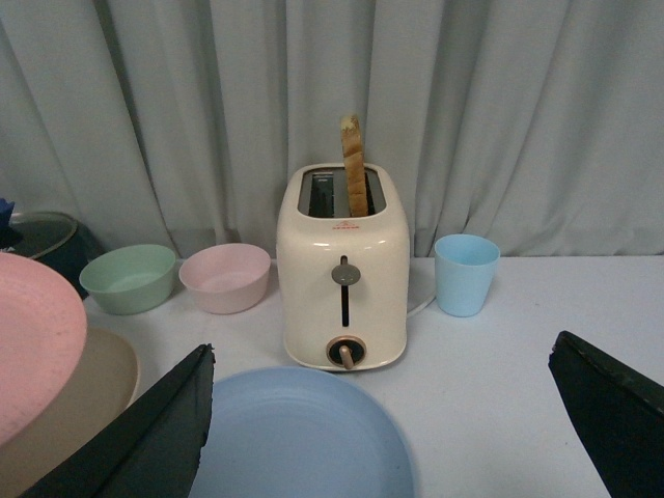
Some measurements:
In which direction and by how much should the end effector translate sideways to align with the light blue plate located at <296, 431>, in cm?

Left 4.2 centimetres.

how far is the light blue plate located at <296, 431> off the gripper line vertically in the hand cam
In cm, please.

Down 25.8 centimetres.

how much to nudge the hand left or right for the pink plate located at <43, 311>
In cm, please.

Left 24.6 centimetres.

